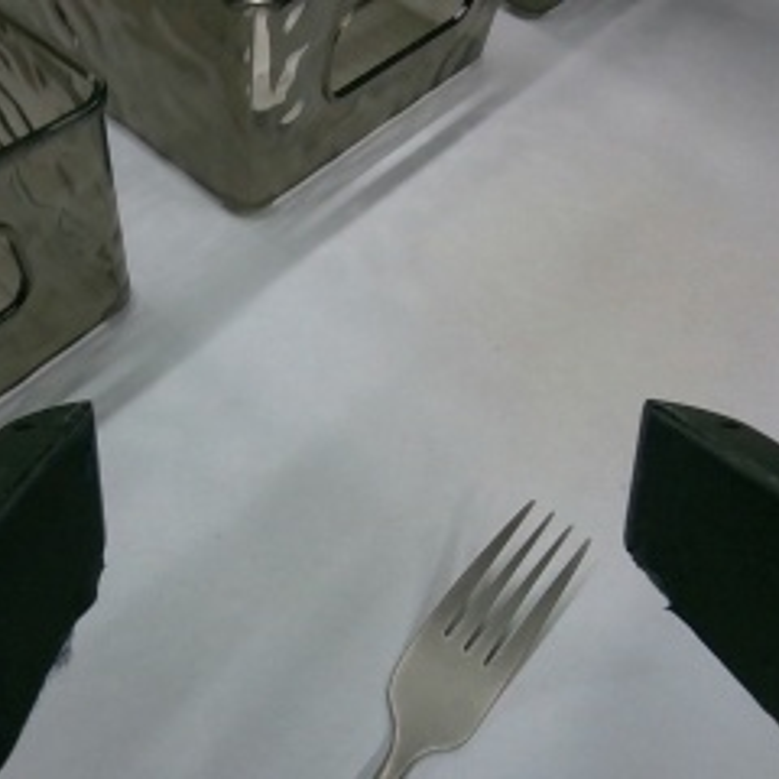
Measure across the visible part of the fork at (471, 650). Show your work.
Actual span ~ 2.5 cm
Edges: (426, 618), (511, 678)
Apparent span = sqrt((511 - 426)**2 + (678 - 618)**2) = 104 px
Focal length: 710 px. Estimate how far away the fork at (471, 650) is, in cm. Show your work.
Distance = focal length * actual span / apparent span = 710 * 2.5 / 104 = 17.1 cm
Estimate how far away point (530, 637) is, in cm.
18.0
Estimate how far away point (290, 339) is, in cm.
22.0
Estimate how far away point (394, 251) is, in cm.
24.4
